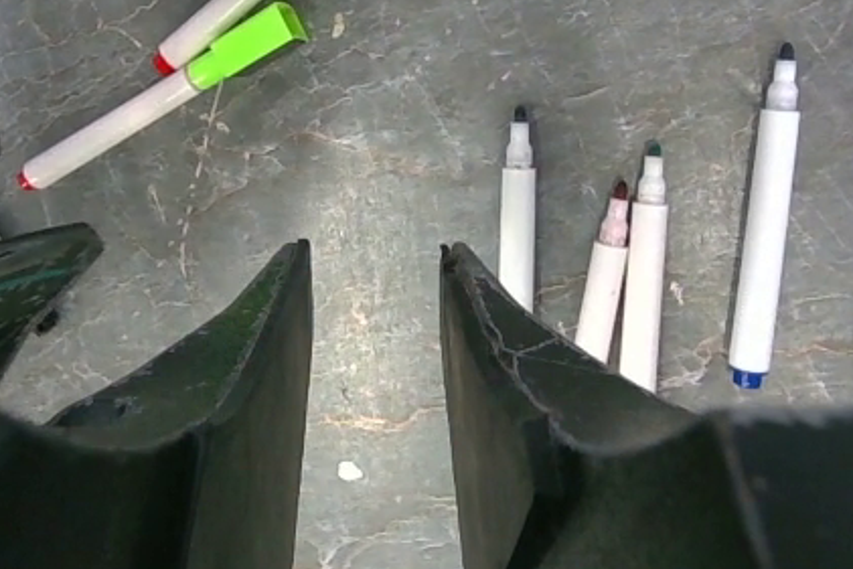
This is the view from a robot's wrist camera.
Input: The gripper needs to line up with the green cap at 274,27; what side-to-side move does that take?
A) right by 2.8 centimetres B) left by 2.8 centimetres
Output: B) left by 2.8 centimetres
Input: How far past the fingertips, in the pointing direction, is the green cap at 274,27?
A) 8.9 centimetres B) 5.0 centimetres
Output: A) 8.9 centimetres
